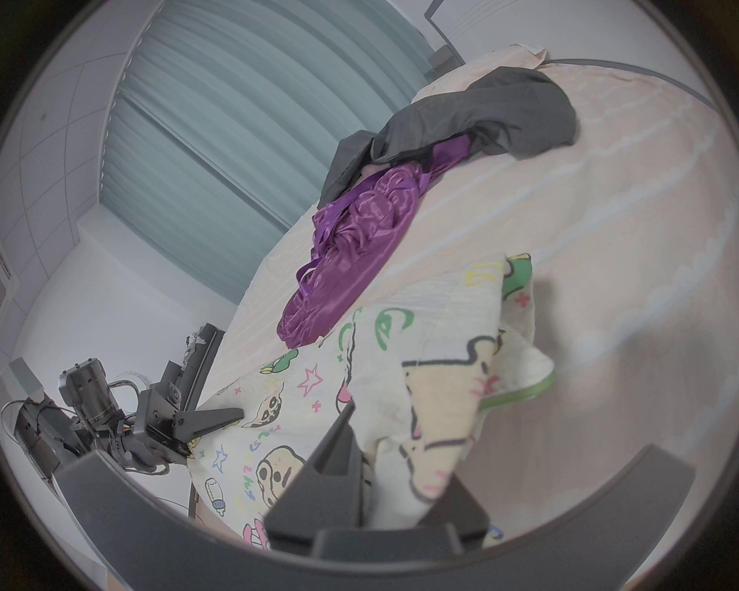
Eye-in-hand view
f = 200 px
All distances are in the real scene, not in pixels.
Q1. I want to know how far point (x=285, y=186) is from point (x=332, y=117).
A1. around 2 feet

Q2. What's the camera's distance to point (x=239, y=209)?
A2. around 5 feet

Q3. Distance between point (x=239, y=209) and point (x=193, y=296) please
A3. around 5 feet

